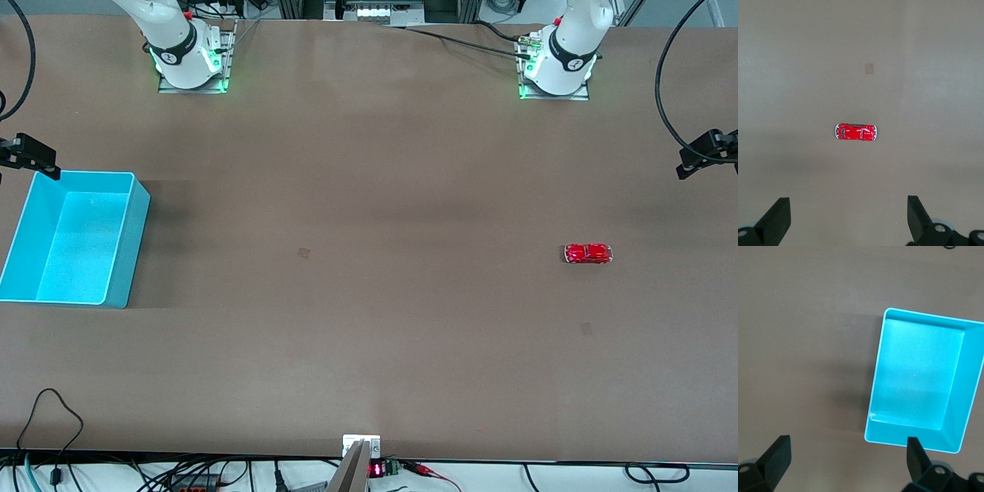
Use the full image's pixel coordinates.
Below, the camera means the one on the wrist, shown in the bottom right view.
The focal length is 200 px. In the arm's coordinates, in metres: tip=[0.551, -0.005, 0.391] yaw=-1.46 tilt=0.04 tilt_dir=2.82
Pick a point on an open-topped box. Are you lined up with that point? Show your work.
Open-topped box: at (972, 379)
Where the gripper would land: (861, 368)
Error right in the picture ≈ 0.267 m
Error up in the picture ≈ -0.016 m
Picture right, in the arm's axes = (cos(yaw), sin(yaw)) = (cos(-1.46), sin(-1.46)) = (0.111, -0.994)
Picture up, in the arm's axes = (-sin(yaw), cos(yaw)) = (0.994, 0.111)
Move = error right × picture right + error up × picture up = 0.267 × (0.111, -0.994) + (-0.016) × (0.994, 0.111) = (0.014, -0.267) m
New position = tip + move = (0.551, -0.005) + (0.014, -0.267) = (0.565, -0.272) m
Length of the move = √(0.014² + (-0.267)²) = 0.267 m
Lined up (within 0.02 m)? 0.267 ≥ 0.02, so no
